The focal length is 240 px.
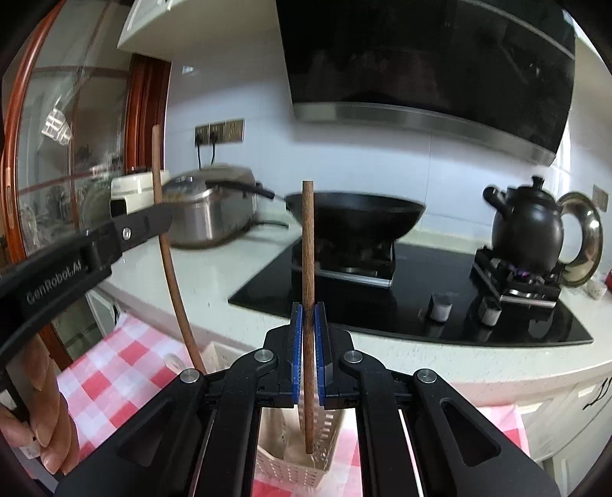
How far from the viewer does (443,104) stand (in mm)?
476

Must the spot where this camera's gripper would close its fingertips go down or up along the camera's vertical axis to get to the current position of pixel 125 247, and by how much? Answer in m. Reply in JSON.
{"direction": "up", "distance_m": 0.039}

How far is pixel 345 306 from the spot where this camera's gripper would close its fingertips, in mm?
261

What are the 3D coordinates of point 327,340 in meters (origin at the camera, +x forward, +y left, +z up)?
(0.092, -0.008, -0.036)

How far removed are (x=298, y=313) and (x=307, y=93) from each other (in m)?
0.68

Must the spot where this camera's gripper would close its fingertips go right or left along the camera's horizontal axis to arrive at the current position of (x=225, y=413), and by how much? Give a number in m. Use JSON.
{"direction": "left", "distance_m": 0.025}

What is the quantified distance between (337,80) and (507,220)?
560 millimetres

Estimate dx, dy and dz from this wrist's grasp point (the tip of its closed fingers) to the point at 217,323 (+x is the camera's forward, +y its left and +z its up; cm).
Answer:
(19.8, 13.8, -7.0)

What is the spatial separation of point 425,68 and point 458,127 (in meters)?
0.20

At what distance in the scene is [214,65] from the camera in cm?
72.9

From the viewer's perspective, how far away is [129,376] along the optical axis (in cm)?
28.4

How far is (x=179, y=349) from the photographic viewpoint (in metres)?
0.38

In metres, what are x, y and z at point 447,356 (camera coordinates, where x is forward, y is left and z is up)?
(0.264, -0.195, -0.145)

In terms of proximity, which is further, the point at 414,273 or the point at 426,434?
the point at 414,273

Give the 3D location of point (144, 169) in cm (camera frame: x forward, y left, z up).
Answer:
(72.8, 64.3, 32.8)

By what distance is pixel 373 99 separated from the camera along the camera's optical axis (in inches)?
21.22

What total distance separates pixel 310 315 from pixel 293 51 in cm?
68.7

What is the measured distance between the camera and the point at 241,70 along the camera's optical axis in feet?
2.34

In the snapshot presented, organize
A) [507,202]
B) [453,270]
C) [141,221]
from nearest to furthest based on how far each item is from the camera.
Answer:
1. [141,221]
2. [507,202]
3. [453,270]

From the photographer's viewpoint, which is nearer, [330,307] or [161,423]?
[161,423]

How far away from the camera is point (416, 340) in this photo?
0.983ft

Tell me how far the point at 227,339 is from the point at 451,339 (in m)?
0.33

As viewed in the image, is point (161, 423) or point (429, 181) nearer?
point (161, 423)

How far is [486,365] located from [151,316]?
1.858 feet

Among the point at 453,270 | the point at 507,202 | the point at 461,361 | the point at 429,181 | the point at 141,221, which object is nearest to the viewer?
the point at 141,221

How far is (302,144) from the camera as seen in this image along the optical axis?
76.6cm

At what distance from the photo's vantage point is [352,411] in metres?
0.28
